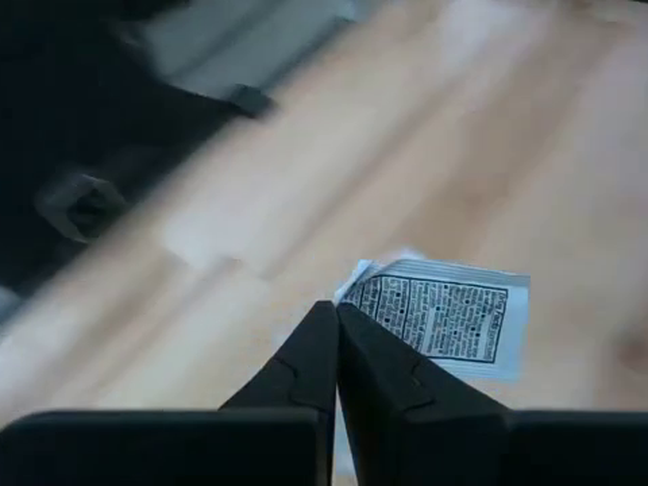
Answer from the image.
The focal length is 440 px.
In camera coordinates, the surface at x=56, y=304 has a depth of 0.32 m.
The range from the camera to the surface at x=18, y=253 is 0.35 m.
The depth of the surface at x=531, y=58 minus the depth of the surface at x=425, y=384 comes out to 0.30 m.
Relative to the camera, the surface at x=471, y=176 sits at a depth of 0.31 m.
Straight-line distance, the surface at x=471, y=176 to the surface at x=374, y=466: 0.27 m.
